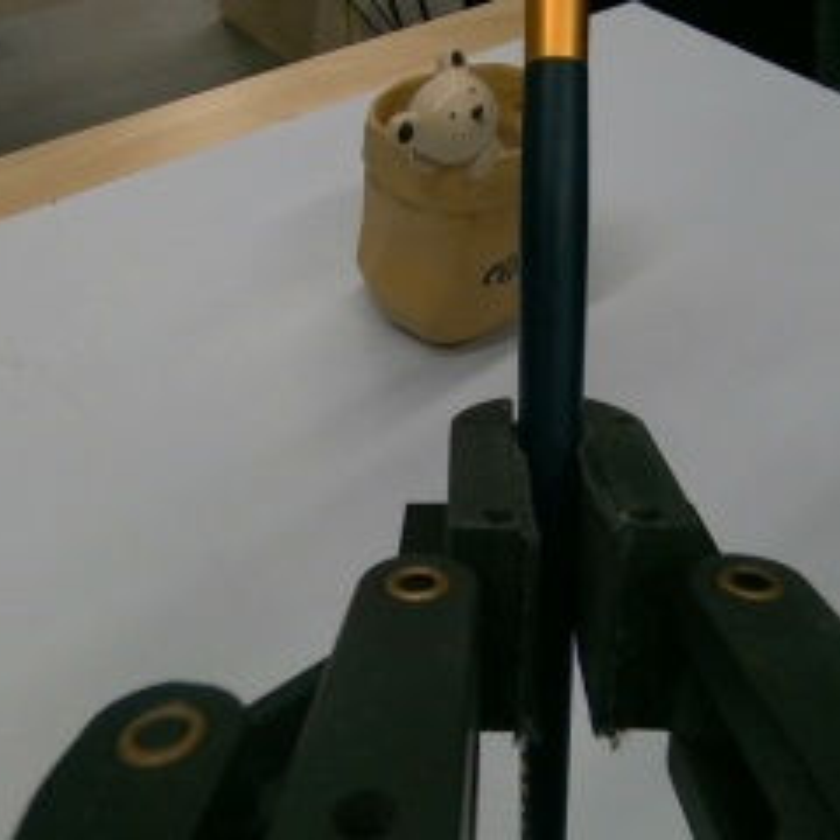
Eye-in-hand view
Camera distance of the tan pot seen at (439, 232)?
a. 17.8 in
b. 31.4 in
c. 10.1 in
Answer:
c
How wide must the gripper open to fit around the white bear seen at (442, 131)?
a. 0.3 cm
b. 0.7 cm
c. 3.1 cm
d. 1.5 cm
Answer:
c
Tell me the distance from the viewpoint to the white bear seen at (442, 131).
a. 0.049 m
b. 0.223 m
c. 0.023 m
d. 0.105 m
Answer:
b
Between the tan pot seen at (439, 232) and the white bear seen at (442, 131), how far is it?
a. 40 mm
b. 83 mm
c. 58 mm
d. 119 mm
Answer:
a
